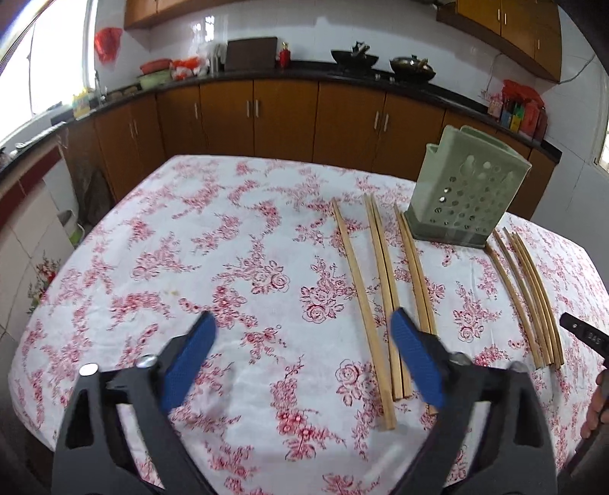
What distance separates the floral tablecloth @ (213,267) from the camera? ~21.2 centimetres.
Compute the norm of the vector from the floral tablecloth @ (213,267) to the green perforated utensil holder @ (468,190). ~28.2 centimetres.
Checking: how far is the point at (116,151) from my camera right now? ~98.0 centimetres.
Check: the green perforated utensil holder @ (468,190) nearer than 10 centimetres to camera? No.
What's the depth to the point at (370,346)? ~16.6 centimetres.
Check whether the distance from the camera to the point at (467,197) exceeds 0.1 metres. Yes.
